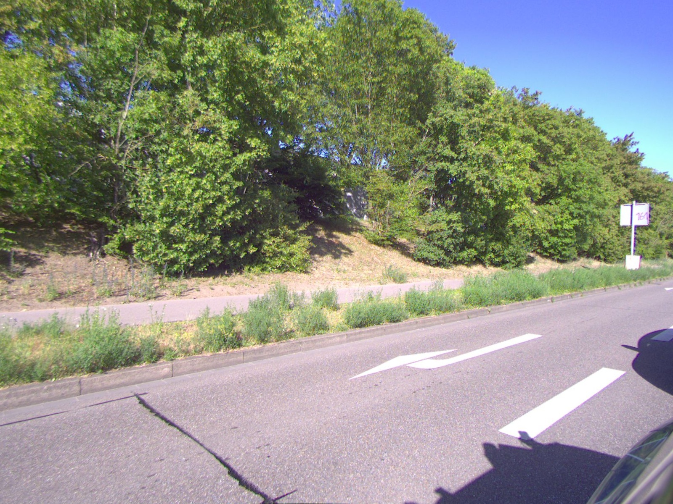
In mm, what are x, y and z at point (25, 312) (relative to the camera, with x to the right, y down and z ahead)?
(-5385, 1008, 6837)

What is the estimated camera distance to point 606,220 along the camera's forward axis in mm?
32684

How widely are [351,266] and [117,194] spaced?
26.3ft

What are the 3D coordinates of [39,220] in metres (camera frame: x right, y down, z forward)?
(-7.32, -0.74, 9.73)

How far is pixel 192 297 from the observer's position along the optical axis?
924 cm

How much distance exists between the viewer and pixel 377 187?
740 inches

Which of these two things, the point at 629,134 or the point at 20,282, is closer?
the point at 20,282

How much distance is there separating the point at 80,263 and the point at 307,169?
9.40 meters

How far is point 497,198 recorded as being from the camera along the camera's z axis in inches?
786

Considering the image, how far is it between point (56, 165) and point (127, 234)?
4038 mm

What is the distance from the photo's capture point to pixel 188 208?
386 inches

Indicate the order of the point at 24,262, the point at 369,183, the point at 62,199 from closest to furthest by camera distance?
the point at 24,262
the point at 62,199
the point at 369,183

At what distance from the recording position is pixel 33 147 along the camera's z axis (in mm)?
7434

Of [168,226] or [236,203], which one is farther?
[236,203]

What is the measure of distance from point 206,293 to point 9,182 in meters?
5.29

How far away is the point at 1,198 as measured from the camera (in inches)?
361

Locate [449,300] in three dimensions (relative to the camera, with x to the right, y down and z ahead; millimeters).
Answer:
(2454, 1017, 9377)

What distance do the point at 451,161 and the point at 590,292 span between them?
6814mm

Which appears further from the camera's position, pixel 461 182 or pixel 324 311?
pixel 461 182

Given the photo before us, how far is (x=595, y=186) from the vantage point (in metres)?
28.8

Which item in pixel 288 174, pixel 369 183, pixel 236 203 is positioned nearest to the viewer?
pixel 236 203

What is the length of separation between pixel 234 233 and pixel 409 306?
6925mm

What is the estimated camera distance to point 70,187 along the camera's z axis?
406 inches
